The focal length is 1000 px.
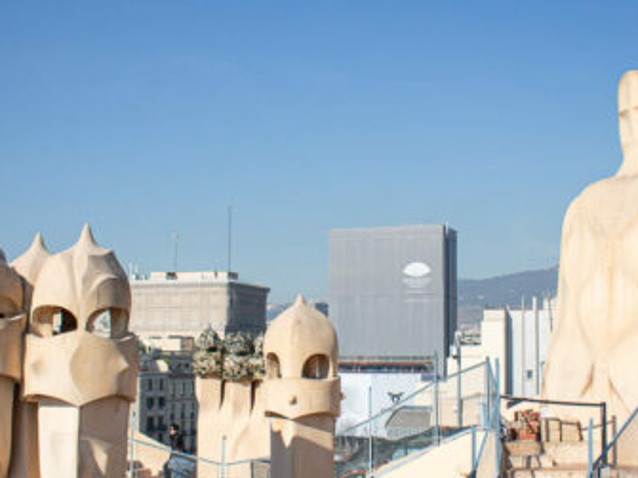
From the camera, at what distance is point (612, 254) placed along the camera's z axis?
1450 cm

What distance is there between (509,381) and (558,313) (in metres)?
23.2

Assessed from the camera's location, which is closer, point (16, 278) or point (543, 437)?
point (16, 278)

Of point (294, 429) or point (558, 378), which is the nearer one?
point (294, 429)

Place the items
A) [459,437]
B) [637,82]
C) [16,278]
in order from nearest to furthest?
[16,278]
[459,437]
[637,82]

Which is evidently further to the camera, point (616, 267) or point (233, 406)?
point (233, 406)

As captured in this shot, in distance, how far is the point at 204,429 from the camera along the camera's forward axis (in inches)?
886

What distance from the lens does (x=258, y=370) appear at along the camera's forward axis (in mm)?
21668

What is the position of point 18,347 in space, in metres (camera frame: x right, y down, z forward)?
(-2.36, 0.85, 7.83)

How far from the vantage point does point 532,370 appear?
123 feet

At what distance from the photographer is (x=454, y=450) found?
1294 cm

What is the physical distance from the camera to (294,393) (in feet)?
28.2

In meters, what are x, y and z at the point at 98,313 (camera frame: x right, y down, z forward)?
(-1.72, 0.58, 7.75)

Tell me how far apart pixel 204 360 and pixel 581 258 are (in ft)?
32.5

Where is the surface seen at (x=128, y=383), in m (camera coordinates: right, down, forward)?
(-1.48, 1.12, 7.71)

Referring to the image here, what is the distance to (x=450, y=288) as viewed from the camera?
6782cm

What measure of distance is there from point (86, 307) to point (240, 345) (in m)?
14.9

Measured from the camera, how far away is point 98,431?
762 cm

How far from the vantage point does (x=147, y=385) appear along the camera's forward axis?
53883 mm

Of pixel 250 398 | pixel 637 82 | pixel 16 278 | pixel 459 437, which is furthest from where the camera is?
pixel 250 398

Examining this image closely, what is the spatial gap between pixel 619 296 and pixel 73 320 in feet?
29.0

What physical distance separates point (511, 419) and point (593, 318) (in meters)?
2.58

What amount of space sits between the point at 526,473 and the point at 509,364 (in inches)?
1037
